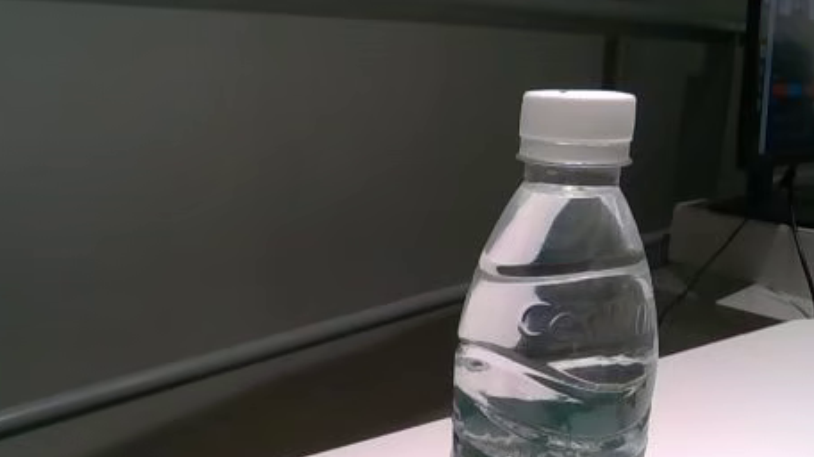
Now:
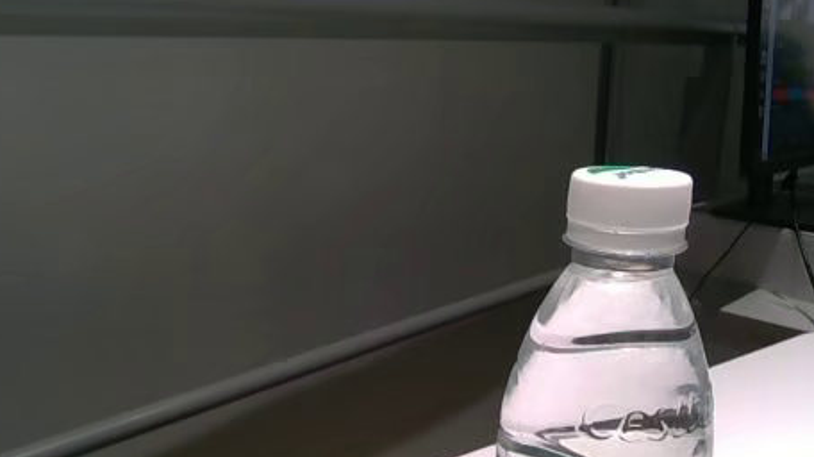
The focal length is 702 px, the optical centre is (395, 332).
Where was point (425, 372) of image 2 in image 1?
[423, 358]
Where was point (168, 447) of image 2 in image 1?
[167, 420]
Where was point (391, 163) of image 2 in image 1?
[394, 149]
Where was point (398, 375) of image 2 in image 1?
[396, 360]
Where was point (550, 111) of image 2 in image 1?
hidden
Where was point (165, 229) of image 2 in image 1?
[169, 204]
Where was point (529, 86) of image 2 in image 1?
[532, 79]
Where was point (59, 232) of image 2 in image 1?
[66, 203]
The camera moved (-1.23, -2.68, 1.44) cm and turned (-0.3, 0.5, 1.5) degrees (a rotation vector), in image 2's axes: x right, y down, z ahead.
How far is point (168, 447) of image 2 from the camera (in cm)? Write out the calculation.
Same point in image 1: (167, 420)
Lens distortion: small
Without the rotation = (167, 420) rotated by (0.3, -0.5, -1.5) degrees = (163, 423)
Disparity in y = 423 - 447 = -24 px
Pixels from centre = 423 - 332 = 91 px
Depth = (focal length * move down - pixels from centre * move ahead) / disparity = (702 * (-2.68) - 91 * 1.44) / (-24) = (-1881.36 - 131.04) / (-24) = -2012.4 / (-24) = 83.9 cm
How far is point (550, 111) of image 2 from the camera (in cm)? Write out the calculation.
Same point in image 1: hidden, so can't triangulate
Estimated depth ~ 109.0 cm
